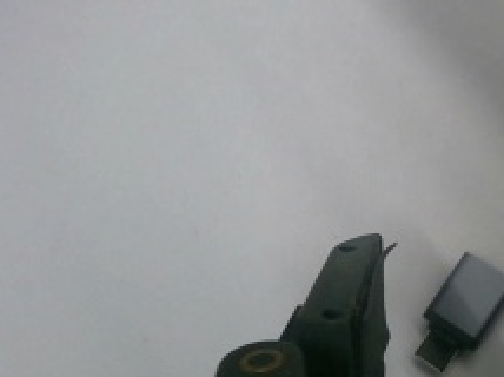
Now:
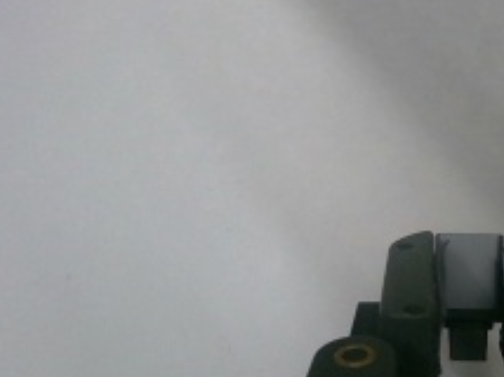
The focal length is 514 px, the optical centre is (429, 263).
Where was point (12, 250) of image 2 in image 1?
[83, 301]
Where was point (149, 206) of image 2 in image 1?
[233, 258]
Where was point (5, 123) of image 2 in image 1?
[69, 148]
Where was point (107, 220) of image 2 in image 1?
[186, 272]
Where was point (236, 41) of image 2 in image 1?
[327, 60]
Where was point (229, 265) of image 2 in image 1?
hidden
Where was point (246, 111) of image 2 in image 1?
[341, 149]
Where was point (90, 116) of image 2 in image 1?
[162, 145]
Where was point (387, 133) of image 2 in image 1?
out of view
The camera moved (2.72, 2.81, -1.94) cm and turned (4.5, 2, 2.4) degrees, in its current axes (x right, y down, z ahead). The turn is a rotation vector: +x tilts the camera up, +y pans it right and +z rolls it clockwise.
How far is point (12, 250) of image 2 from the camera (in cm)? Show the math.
In image 1: (83, 301)
Lens distortion: too large to triangulate
Estimated depth ≈ 15.0 cm
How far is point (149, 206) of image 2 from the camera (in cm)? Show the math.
In image 1: (233, 258)
Lens distortion: small
With the camera's turn undone = (233, 258) rotated by (-4.5, -2, -2.4) degrees = (212, 307)
Parallax in y = 307 − 206 = 101 px
Pixels from centre = 307 − 263 = 44 px
Depth = (focal length × move down − pixels from centre × move ahead) / parallax = (514 × 2.81 − 44 × (-1.94)) / 101 = (1444.34 − (-85.36)) / 101 = 1529.7 / 101 = 15.1 cm
